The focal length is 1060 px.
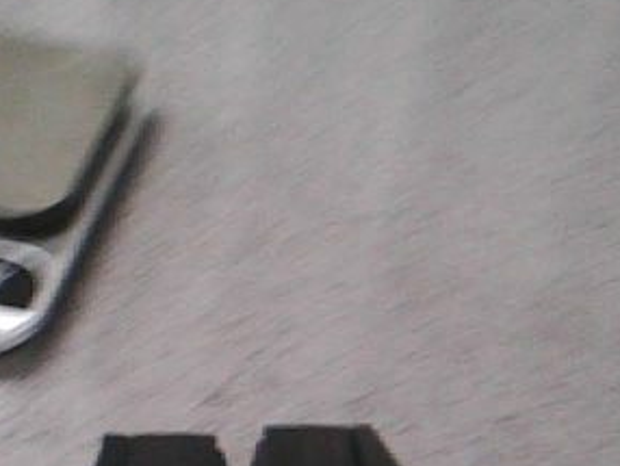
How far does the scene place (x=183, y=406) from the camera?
0.377 meters

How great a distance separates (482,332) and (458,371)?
0.028m

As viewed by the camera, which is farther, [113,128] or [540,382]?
[113,128]

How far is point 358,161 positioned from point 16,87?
0.169m

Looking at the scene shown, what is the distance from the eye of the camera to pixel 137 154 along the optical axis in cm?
50.7

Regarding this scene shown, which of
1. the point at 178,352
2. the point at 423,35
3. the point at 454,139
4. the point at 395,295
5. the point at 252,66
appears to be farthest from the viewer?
the point at 423,35

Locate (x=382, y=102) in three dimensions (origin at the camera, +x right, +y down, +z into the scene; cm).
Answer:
(3.9, -7.0, 58.2)

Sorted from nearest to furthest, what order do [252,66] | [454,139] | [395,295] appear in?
[395,295], [454,139], [252,66]

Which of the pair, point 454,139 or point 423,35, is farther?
point 423,35

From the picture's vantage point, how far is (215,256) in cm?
45.1

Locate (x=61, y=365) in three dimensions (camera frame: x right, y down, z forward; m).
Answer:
(-0.091, 0.048, 0.385)

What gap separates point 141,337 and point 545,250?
0.625ft

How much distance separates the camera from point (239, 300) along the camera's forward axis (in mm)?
429

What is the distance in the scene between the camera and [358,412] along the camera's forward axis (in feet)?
1.274

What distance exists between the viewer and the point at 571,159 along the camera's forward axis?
21.93 inches

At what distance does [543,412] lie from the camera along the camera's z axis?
40.2 cm

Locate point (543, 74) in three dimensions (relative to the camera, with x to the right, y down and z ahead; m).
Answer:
(0.134, -0.092, 0.633)

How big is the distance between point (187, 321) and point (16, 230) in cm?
7.5

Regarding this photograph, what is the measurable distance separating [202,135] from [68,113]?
89 mm

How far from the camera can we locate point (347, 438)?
4.30 inches

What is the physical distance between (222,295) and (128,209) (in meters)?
0.070

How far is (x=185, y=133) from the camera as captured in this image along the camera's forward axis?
1.739 feet
